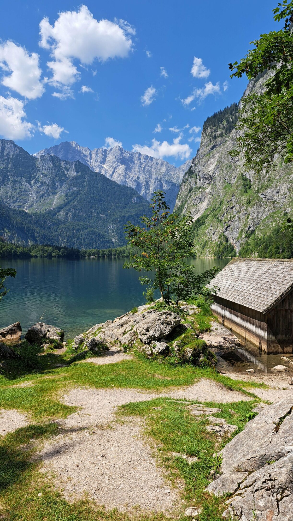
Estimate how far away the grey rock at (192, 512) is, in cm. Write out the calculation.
Edge pixels: (184, 510), (201, 512)
Actual size ≈ 35.6 cm
Apparent size = √((201 − 184)² + (512 − 510)²) = 17 px
Focal length ≈ 250 px
Distance = focal length × actual size ÷ apparent size = 250 × 35.6 ÷ 17 = 523.5 cm
